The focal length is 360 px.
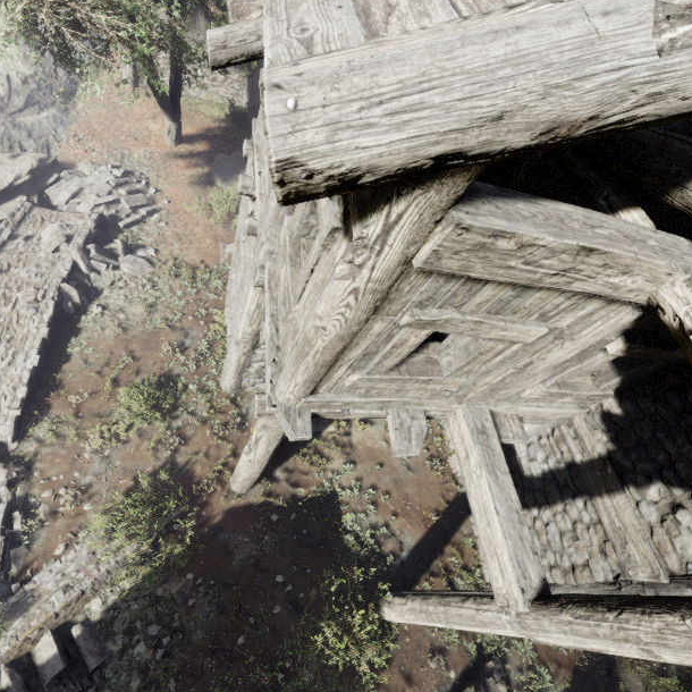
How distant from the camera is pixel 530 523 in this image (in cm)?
638

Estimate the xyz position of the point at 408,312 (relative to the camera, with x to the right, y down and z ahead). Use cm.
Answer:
(49, -26, 284)

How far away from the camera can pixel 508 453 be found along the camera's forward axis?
692 centimetres

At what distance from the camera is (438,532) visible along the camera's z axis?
7.59 m

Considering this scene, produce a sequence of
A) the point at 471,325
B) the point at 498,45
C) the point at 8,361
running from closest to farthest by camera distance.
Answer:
the point at 498,45 → the point at 471,325 → the point at 8,361

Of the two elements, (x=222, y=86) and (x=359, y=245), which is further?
(x=222, y=86)

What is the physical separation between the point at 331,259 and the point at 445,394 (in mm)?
2498

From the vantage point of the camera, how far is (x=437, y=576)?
281 inches

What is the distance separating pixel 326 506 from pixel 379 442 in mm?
1885

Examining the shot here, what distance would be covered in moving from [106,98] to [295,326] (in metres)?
18.5

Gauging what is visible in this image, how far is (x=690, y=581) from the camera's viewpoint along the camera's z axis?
4311 millimetres

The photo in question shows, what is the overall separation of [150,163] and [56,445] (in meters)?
10.9

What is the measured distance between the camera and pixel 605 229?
250cm

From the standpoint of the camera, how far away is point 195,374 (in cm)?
877

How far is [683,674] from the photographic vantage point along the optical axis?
721 centimetres

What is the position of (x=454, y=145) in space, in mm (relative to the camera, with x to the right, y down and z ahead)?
(453, -837, 1528)

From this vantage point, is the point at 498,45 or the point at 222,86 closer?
the point at 498,45

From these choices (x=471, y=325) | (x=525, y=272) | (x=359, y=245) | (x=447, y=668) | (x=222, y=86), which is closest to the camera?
(x=359, y=245)

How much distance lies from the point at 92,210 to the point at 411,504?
1247 cm

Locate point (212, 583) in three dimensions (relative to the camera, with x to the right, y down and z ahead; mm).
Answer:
(-2376, 4237, 6418)

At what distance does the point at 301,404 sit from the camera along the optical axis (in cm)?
411

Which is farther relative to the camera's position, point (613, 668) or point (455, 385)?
point (613, 668)

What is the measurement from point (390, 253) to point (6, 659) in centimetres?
812
